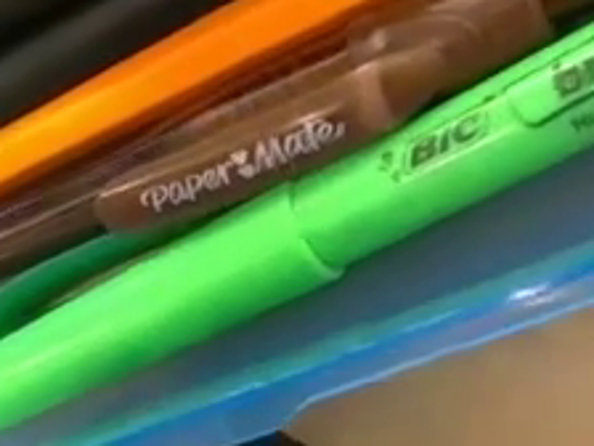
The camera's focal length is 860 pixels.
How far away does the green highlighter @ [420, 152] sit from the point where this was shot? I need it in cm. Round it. That's 8 cm.
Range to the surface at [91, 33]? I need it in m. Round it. 0.09 m, roughly.
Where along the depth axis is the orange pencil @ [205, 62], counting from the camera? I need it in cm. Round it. Approximately 9 cm.
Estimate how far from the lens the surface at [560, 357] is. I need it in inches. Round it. The surface at [560, 357] sits about 4 in away.
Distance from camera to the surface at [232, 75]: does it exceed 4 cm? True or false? True.
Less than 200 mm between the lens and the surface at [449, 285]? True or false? True.
